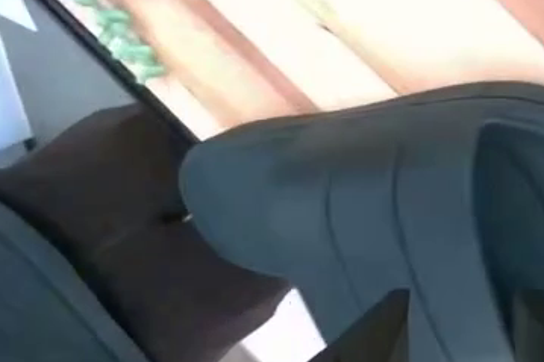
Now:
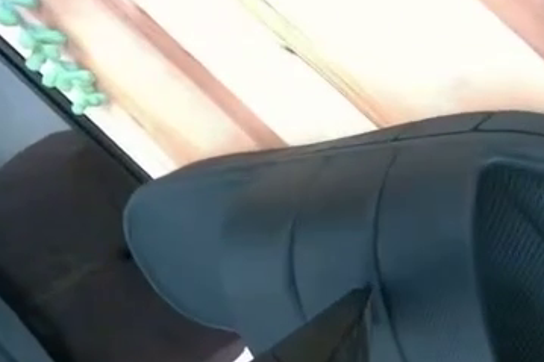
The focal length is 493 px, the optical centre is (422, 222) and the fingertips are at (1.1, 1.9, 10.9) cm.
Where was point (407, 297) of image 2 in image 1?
[421, 240]
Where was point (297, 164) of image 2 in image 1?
[330, 125]
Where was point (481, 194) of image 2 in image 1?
[480, 149]
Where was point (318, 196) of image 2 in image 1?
[349, 153]
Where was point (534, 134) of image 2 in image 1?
[525, 99]
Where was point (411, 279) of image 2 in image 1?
[425, 225]
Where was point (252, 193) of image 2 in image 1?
[292, 151]
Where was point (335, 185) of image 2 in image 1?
[362, 143]
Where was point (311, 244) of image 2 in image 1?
[343, 197]
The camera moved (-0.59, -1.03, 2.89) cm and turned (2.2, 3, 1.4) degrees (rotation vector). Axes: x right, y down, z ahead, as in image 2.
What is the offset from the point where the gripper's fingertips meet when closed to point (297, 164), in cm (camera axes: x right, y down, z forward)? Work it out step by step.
In image 1: (330, 125)
Lens distortion: small
Without the rotation = (330, 125) rotated by (-2.2, -3, -1.4) degrees = (302, 146)
Shift in y = 146 − 164 = -18 px
Pixels from centre = 146 − 222 = -76 px
Depth = (focal length × move down − pixels from centre × move ahead) ÷ shift = (493 × (-1.03) − (-76) × 2.89) ÷ (-18) = (-507.79 − (-219.64)) ÷ (-18) = -288.15 ÷ (-18) = 16.0 cm
Right of the camera = (x − centre x) × depth ÷ focal length = (297 − 422) × 16.0 ÷ 493 = -4.1 cm
Down from the camera = (y − centre y) × depth ÷ focal length = (164 − 222) × 16.0 ÷ 493 = -1.9 cm
Offset = (right, down, depth) − fingertips = (-4.1, -1.9, 16.0) − (1.1, 1.9, 10.9) = (-5.2, -3.8, 5.1) cm
Between the fingers? no
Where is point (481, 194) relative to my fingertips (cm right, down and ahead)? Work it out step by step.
In image 1: (480, 149)
Lens distortion: small
Without the rotation = (480, 149) rotated by (-2.2, -3, -1.4) degrees = (452, 167)
Shift in x = 452 − 481 = -29 px
Pixels from centre = 452 − 422 = 30 px
Depth = (focal length × move right − pixels from centre × move ahead) ÷ shift = (493 × (-0.59) − 30 × 2.89) ÷ (-29) = (-290.87 − 86.7) ÷ (-29) = -377.57 ÷ (-29) = 13.0 cm
Right of the camera = (x − centre x) × depth ÷ focal length = (481 − 422) × 13.0 ÷ 493 = 1.6 cm
Down from the camera = (y − centre y) × depth ÷ focal length = (194 − 222) × 13.0 ÷ 493 = -0.7 cm
Offset = (right, down, depth) − fingertips = (1.6, -0.7, 13.0) − (1.1, 1.9, 10.9) = (0.5, -2.6, 2.1) cm
Between the fingers? no
